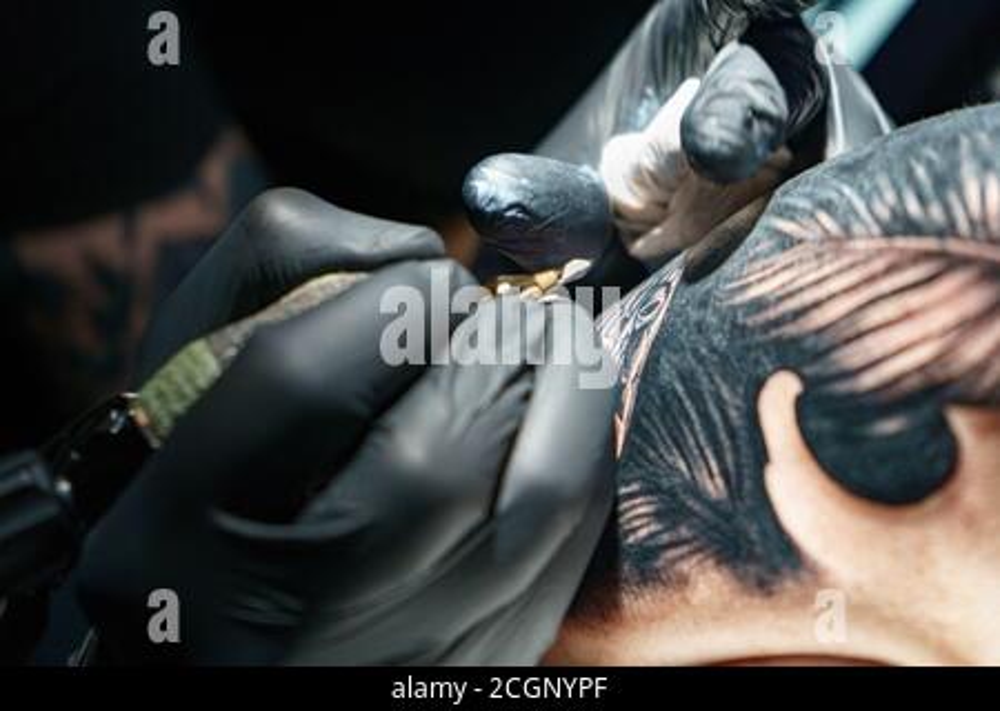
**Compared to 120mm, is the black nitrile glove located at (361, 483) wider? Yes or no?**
no

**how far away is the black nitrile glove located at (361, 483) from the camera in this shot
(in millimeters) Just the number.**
307

